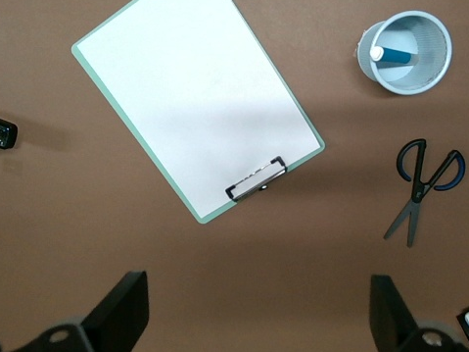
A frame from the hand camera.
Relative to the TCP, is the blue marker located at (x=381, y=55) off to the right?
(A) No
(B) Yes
(B)

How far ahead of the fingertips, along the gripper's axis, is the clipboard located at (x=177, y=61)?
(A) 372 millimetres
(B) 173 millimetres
(A)

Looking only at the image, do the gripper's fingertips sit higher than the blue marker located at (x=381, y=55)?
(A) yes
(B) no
(B)

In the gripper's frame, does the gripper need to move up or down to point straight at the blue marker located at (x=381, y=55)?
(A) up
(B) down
(A)

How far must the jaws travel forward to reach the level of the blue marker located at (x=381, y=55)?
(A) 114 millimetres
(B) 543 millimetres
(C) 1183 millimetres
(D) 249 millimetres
(D)

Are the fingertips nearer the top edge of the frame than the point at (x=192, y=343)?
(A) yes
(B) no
(A)

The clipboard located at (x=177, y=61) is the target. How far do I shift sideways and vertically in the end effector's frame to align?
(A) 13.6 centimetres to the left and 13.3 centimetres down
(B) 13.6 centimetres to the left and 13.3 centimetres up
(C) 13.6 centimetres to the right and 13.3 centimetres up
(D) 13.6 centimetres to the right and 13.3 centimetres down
(B)

